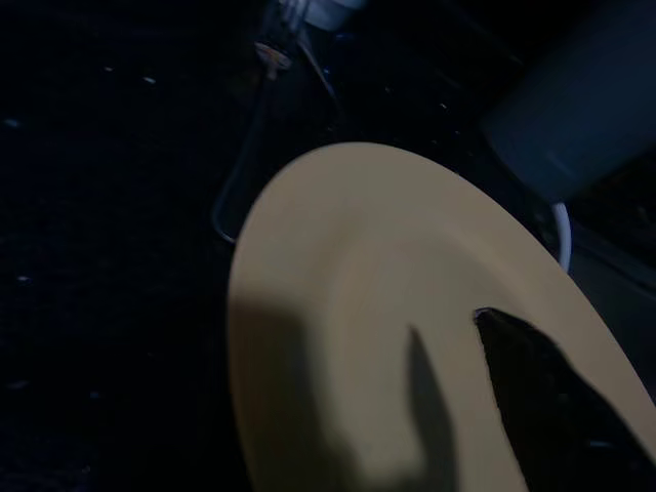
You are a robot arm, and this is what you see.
### Could you work out the distance between the plate at [388, 288] and the spot at pixel [73, 321] in meters? A rough figure will do. Number only. Don't guess: give "can't see it" if it isn't shown.
0.10

